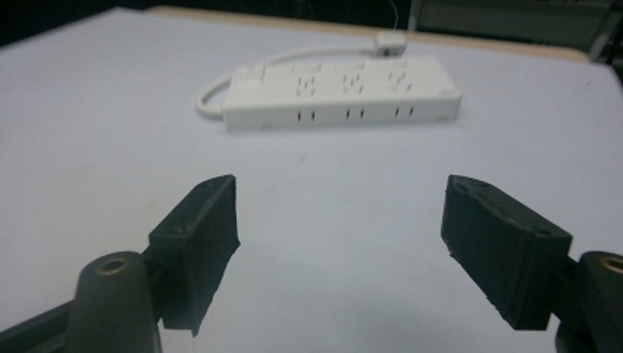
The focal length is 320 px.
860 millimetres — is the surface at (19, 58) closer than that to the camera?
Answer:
Yes.
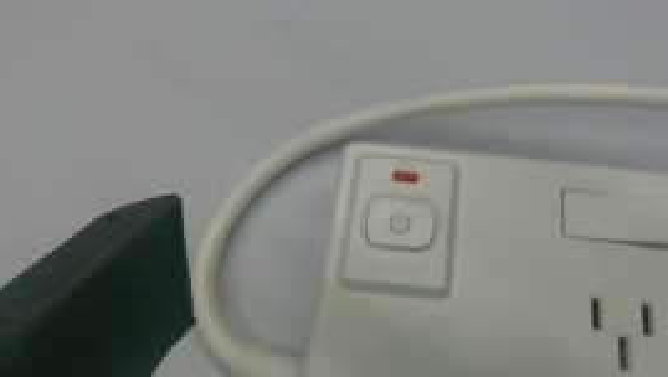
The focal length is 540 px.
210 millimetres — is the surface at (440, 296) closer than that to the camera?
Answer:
Yes.
